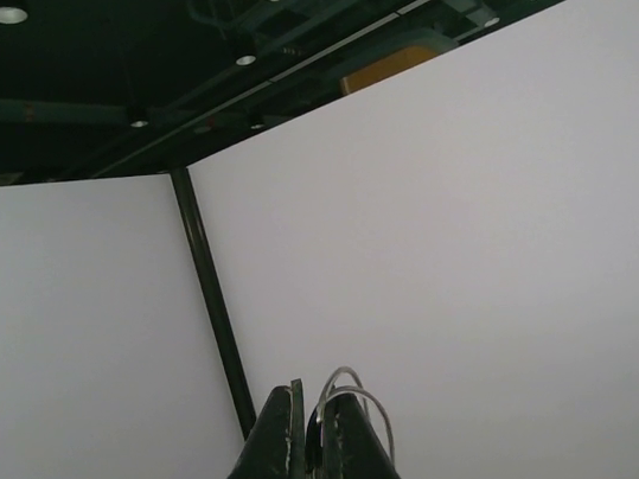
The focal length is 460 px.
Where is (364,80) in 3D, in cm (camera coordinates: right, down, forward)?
(38.9, -137.5, 400.7)

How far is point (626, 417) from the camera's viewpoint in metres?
0.59

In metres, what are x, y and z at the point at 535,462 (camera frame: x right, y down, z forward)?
(0.319, 0.331, 0.668)

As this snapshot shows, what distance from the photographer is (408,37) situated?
3.70m

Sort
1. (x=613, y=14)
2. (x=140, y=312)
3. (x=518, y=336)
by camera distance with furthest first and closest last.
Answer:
(x=140, y=312), (x=518, y=336), (x=613, y=14)

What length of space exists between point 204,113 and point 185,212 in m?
3.44

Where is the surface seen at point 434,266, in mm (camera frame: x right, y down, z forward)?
(177, 41, 708)

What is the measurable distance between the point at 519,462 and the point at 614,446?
13.6 centimetres

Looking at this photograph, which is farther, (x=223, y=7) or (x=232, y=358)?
(x=223, y=7)

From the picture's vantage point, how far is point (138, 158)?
15.110 feet

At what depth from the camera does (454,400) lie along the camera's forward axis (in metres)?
0.73

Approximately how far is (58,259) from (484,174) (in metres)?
0.69

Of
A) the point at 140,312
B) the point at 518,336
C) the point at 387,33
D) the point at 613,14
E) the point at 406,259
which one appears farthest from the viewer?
the point at 387,33

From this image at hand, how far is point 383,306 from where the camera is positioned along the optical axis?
30.40 inches

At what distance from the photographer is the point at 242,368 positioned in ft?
3.29

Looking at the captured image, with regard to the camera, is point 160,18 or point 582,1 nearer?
point 582,1

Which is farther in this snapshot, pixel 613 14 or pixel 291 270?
pixel 291 270

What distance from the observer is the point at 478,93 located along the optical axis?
0.63m

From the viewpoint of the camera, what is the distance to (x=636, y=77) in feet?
1.73

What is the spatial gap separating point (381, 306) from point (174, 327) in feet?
1.40

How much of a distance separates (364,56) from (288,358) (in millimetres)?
3441

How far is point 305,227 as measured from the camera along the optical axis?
83.8 cm

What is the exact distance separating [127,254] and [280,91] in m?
3.49
